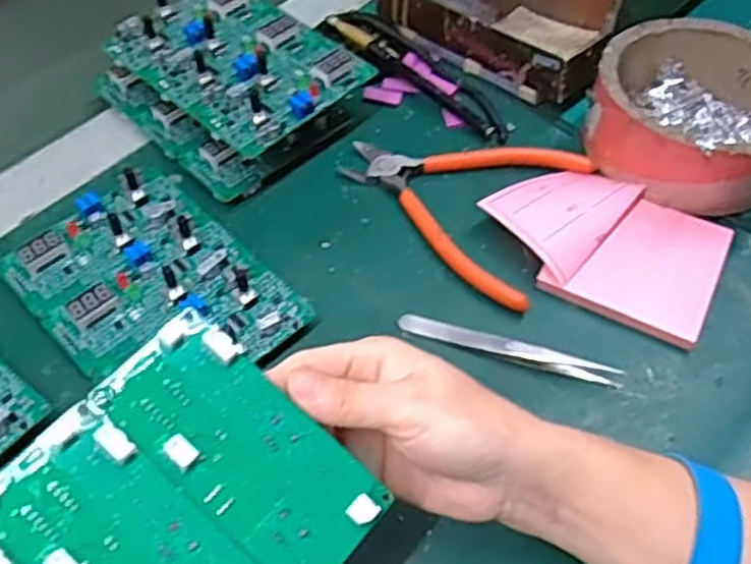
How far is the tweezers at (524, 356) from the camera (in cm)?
39.5
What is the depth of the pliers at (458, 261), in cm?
46.3
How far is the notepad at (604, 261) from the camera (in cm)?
43.1
